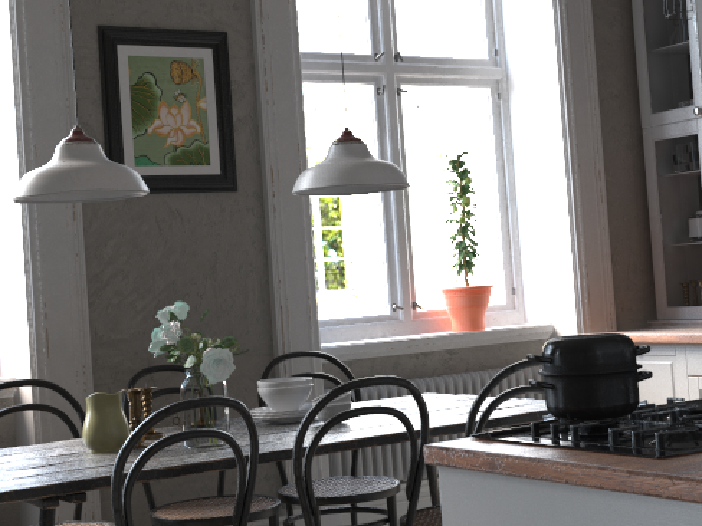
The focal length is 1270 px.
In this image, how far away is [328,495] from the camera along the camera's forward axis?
4381 millimetres

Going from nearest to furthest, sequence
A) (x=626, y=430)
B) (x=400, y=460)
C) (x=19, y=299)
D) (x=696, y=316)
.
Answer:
(x=626, y=430) < (x=19, y=299) < (x=400, y=460) < (x=696, y=316)

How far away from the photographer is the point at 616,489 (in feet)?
6.32

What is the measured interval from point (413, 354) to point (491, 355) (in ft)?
1.40

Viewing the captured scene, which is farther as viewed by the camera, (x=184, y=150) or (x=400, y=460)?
(x=400, y=460)

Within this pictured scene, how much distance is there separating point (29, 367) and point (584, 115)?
2781 mm

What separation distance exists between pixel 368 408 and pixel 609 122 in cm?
303

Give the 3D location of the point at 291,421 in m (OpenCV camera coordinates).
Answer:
(-0.19, 0.51, 4.11)

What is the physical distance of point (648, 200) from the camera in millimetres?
5949

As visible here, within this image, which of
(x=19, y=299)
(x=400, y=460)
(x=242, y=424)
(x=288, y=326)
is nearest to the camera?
(x=242, y=424)

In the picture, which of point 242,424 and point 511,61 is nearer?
point 242,424

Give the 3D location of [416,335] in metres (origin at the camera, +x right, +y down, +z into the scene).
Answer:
(0.29, 0.32, 5.63)

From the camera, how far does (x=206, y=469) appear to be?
10.9 ft

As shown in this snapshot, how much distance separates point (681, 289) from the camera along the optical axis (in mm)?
5817

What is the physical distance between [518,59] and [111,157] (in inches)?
88.2

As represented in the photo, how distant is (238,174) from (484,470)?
9.40 ft

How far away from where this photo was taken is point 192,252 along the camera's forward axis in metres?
4.79

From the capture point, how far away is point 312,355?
15.8 feet

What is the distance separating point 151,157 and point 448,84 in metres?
1.77

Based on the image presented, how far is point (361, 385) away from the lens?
10.7ft

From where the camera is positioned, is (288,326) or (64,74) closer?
(64,74)

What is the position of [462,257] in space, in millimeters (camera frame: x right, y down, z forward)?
(508, -24, 5802)

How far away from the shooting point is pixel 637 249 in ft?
19.7
